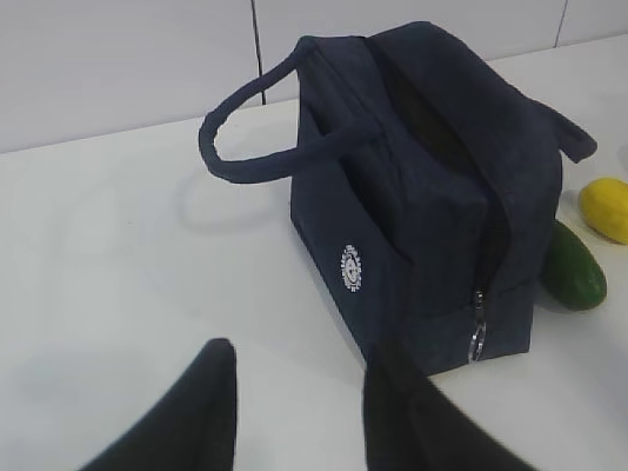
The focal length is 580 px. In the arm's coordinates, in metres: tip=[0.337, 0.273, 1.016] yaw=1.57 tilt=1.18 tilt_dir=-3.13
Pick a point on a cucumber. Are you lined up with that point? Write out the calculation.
Cucumber: pixel (573, 272)
Where the gripper would land if lowered vertically: below the picture
Error right in the picture: about 0.217 m
Error up in the picture: about 0.253 m
Picture right, in the arm's axes = (cos(yaw), sin(yaw)) = (cos(1.57), sin(1.57)) = (0.001, 1.000)
Picture up, in the arm's axes = (-sin(yaw), cos(yaw)) = (-1.000, 0.001)
Move = error right * picture right + error up * picture up = 0.217 * (0.001, 1.000) + 0.253 * (-1.000, 0.001) = (-0.253, 0.217) m
Target = tip + move = (0.337, 0.273) + (-0.253, 0.217) = (0.084, 0.490) m
Length of the move = sqrt((-0.253)^2 + 0.217^2) = 0.333 m
Lined up (within 0.02 m)? 0.333 >= 0.02, so no
